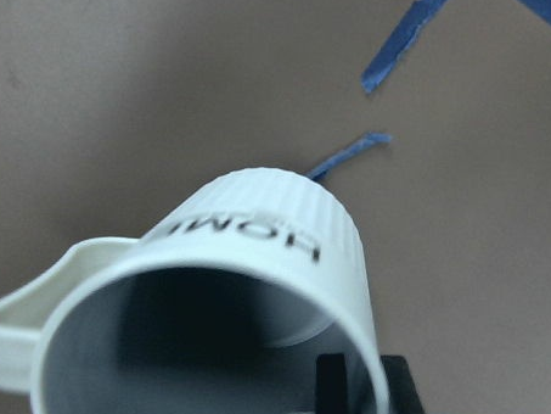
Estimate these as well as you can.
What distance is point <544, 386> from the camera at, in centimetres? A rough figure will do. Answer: Estimated at 24 centimeters.
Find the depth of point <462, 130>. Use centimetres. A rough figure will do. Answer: Its depth is about 22 centimeters.
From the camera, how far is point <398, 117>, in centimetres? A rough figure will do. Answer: About 22 centimeters.
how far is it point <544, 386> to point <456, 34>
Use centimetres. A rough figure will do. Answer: Estimated: 16 centimeters.
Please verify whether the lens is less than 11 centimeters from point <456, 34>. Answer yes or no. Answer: No
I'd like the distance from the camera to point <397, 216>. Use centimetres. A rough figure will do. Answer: That's 23 centimeters.
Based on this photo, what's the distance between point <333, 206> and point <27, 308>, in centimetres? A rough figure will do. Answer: It comes to 12 centimeters.
